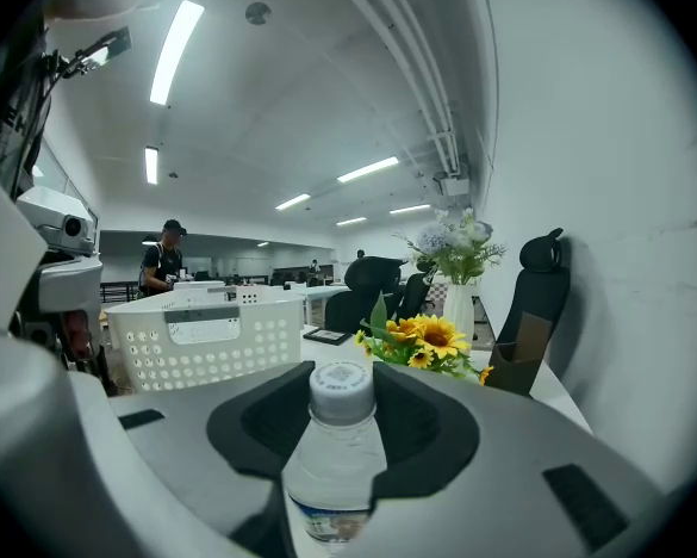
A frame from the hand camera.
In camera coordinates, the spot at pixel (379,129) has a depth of 2.72 m.
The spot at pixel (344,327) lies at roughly 0.78 m from the camera.
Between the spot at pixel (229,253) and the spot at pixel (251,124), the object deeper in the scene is the spot at pixel (229,253).
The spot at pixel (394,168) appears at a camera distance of 3.91 m.
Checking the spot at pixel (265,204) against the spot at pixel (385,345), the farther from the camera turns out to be the spot at pixel (265,204).
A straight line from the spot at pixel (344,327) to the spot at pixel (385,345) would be 0.51 m long.
